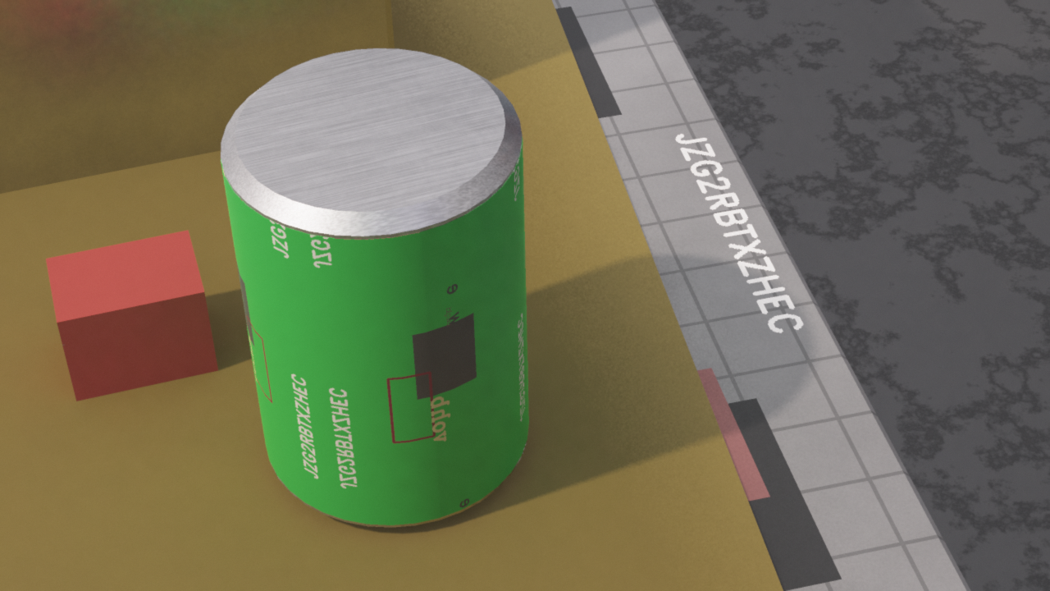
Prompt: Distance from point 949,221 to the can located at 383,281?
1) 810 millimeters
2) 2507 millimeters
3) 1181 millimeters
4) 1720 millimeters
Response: 3

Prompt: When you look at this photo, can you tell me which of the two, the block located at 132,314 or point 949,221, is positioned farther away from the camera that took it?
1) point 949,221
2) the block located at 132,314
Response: 1

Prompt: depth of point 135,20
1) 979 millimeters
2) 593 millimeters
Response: 2

